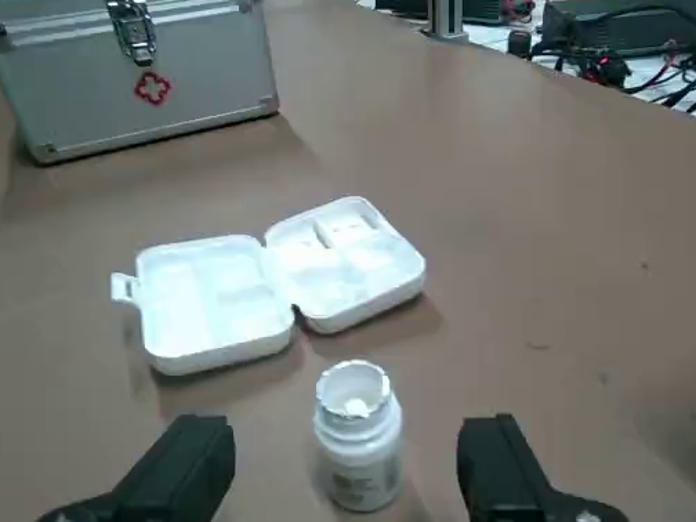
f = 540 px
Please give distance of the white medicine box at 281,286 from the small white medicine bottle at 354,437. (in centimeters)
approx 14.1 cm
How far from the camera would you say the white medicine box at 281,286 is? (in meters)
0.313 m or so.
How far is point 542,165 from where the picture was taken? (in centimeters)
The depth is 44.0 cm.
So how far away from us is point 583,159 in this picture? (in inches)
Roughly 17.3 in from the viewpoint.
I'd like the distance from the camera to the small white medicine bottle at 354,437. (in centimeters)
Roughly 18.6 cm.
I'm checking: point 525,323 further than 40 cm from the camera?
No
